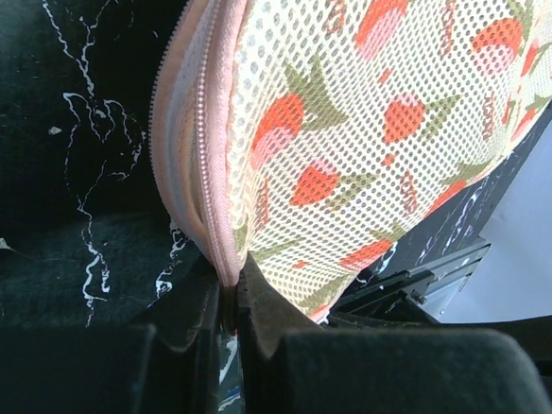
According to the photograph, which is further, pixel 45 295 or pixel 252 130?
pixel 45 295

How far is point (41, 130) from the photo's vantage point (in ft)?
0.387

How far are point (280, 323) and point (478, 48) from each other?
0.138 m

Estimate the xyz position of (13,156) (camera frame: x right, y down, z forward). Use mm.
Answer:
(-80, -15, 116)

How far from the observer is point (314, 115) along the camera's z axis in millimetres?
129

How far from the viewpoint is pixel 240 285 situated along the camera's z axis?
10.6cm

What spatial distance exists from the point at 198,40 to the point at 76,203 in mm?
78

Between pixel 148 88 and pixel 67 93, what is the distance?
0.027 m

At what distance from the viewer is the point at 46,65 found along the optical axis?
11.0cm

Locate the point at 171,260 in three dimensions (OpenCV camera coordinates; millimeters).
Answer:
(-49, 25, 188)

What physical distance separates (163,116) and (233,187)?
1.08 inches

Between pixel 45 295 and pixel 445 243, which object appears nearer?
pixel 45 295

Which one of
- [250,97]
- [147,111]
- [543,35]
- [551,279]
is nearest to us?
[250,97]

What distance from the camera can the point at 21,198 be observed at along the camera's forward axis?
12.4 centimetres

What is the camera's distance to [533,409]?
0.105ft

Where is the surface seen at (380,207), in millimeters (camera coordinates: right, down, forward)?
(43, 0, 174)

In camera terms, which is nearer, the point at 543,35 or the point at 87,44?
the point at 87,44

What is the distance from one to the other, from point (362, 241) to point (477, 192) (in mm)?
355

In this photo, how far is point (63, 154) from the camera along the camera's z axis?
0.415ft

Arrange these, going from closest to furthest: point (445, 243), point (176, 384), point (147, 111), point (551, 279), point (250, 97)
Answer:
1. point (176, 384)
2. point (250, 97)
3. point (147, 111)
4. point (445, 243)
5. point (551, 279)

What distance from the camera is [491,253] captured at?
65.7cm

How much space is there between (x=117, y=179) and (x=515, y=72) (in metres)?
0.171

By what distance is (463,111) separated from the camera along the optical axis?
0.174m
